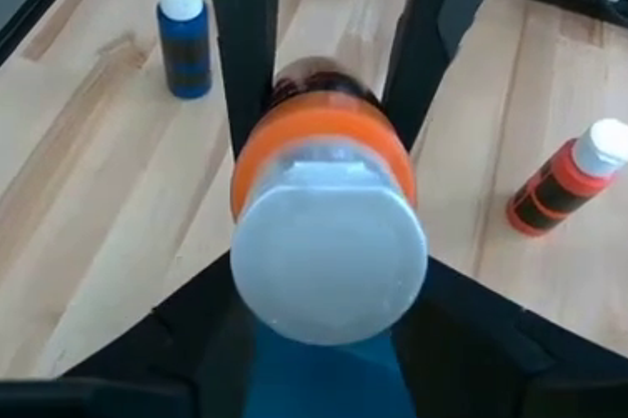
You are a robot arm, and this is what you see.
Sideways adjustment for the cap at (330, 250) in mm? Answer in JSON. Positive means right. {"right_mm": -4}
How far is the cap at (330, 250) displaced vertically from the end effector's aim, in the end effector frame in mm? Answer in JSON. Use signs: + is down. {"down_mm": -21}
Tell me the distance from the viewpoint to the cap at (330, 250). Give it in mm. Answer in JSON. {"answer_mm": 73}
